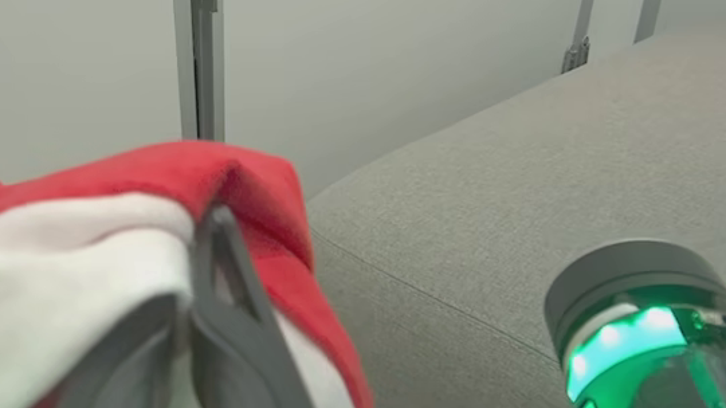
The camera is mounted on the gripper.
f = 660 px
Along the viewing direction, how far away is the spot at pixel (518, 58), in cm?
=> 144.1 cm
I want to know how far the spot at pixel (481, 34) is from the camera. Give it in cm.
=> 128.9 cm
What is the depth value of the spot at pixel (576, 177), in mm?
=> 649 mm
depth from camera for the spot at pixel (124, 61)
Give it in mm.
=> 681 mm
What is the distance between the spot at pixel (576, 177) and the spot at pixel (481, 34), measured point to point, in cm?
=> 70.4 cm
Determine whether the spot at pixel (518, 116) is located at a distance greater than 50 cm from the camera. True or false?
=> true
